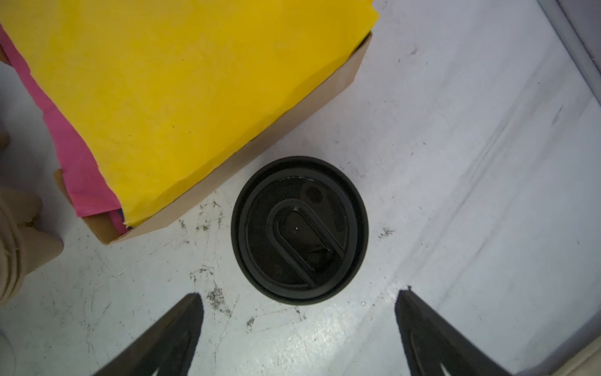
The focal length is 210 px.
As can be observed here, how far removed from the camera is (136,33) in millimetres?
145

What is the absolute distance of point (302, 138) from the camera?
18.2cm

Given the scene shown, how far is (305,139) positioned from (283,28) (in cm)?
7.6

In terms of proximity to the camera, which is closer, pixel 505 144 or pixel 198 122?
pixel 198 122

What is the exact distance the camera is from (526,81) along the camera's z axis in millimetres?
170

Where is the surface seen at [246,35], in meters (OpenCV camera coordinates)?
(-0.034, -0.092, 0.142)

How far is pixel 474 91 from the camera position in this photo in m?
0.173

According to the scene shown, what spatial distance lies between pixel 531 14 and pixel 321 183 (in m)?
0.218

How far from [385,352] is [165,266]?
20.2 centimetres

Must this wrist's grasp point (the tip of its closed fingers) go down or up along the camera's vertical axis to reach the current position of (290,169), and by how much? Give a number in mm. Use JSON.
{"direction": "up", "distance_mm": 58}

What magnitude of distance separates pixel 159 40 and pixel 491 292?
309 mm

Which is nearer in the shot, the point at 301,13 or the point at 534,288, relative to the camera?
the point at 301,13

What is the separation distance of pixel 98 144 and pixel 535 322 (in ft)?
1.167

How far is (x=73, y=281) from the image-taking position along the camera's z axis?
195mm

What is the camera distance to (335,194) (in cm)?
13.6

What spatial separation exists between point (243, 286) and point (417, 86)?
21.7 centimetres

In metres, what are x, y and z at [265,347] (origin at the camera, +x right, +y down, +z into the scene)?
(-0.027, 0.134, 0.183)

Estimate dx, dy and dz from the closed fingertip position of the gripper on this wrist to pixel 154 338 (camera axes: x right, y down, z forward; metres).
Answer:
(-0.044, -0.004, -0.027)

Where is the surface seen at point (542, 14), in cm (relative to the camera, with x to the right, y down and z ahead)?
(19.8, -12.6, 16.9)

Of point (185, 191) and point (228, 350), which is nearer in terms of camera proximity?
point (185, 191)

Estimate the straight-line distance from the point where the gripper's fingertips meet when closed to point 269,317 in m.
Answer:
0.109

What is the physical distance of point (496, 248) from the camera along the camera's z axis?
171 mm

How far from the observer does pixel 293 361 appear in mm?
182

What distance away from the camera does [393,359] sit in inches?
6.95

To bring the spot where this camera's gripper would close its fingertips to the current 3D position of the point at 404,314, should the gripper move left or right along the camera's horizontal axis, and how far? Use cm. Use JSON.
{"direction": "right", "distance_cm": 4.6}
